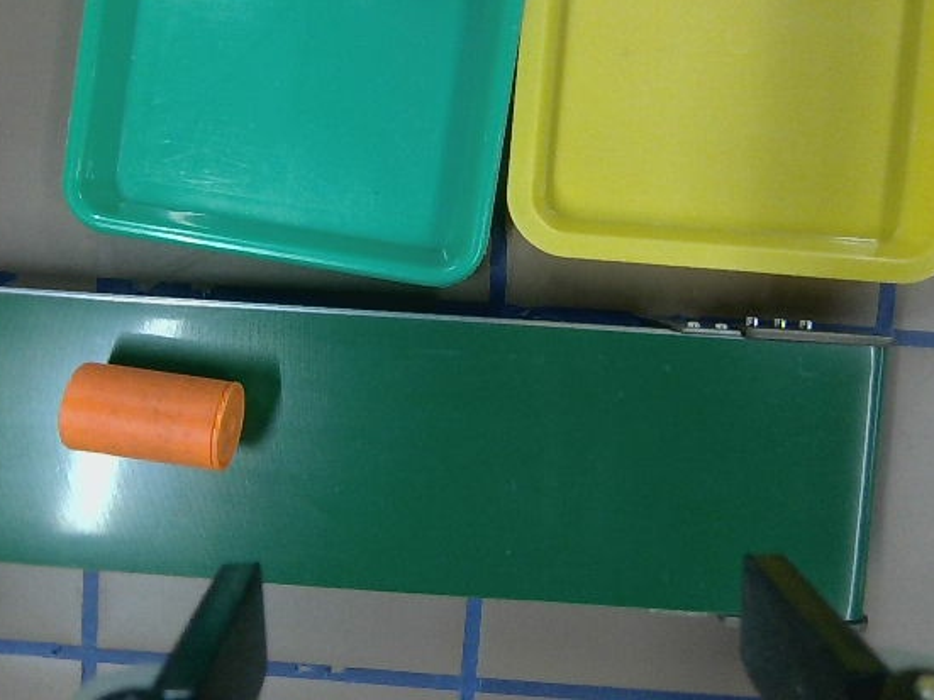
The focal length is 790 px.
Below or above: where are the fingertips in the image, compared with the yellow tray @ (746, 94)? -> below
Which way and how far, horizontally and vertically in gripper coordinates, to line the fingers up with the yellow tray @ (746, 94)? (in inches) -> 7 inches to the right; 6 inches up
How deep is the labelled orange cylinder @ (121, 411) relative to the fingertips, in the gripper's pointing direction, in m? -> 0.24 metres
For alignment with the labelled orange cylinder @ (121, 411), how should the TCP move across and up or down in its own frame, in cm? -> 17 centimetres to the left; 3 centimetres down
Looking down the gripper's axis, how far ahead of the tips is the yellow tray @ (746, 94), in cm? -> 33 centimetres
